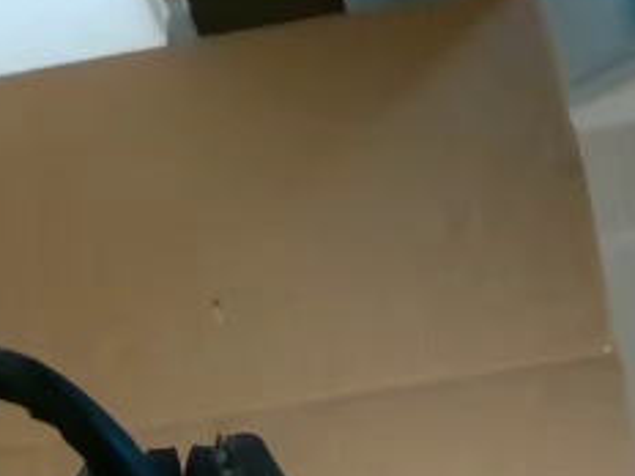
Range to the spot at column 529, row 28? Tell me briefly.
Answer:
The spot at column 529, row 28 sits about 97.6 centimeters away.
Need depth of the spot at column 529, row 373 from the camera. Tell me briefly.
Answer:
I'd say 98.3 centimeters.
Give me the depth of the spot at column 417, row 452. Tell me briefly.
Answer:
Somewhere near 98.1 centimeters.
How much distance separates the camera from the spot at column 299, row 108? Tell me briefly.
Answer:
I'd estimate 97.1 centimeters.
How far back from the lens is the spot at column 567, row 170? Tell me briefly.
Answer:
Looks like 97.8 centimeters.
What depth does the camera see the spot at column 504, row 151 at? Tell me briefly.
Answer:
About 97.6 centimeters from the camera.
How far does the spot at column 127, row 291 lie from the point of view of this shot? Tell me briefly.
Answer:
96.7 centimeters or so.
